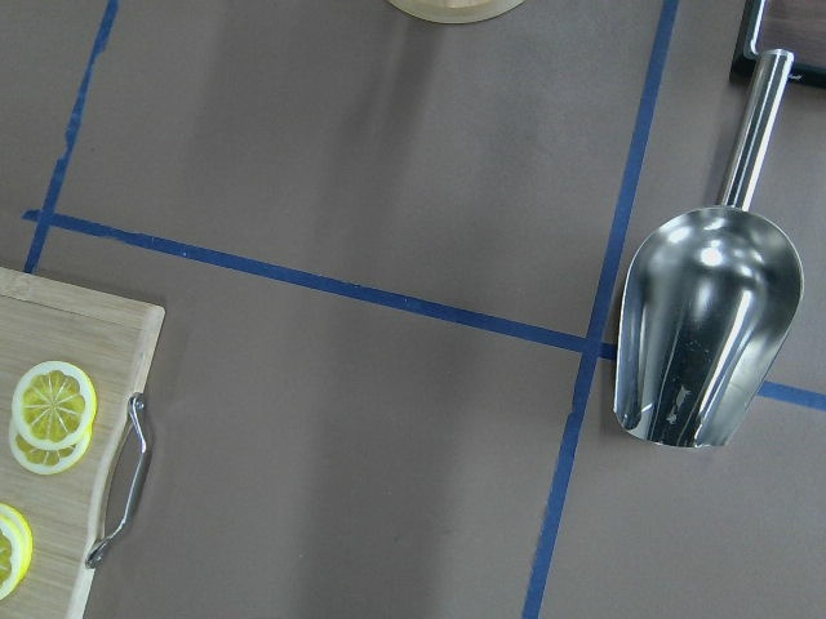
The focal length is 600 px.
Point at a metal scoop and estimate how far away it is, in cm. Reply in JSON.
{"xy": [713, 295], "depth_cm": 35.0}
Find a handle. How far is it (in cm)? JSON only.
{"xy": [776, 63], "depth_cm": 35.7}
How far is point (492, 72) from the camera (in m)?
0.416
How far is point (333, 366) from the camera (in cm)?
40.4
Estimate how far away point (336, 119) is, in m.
0.424
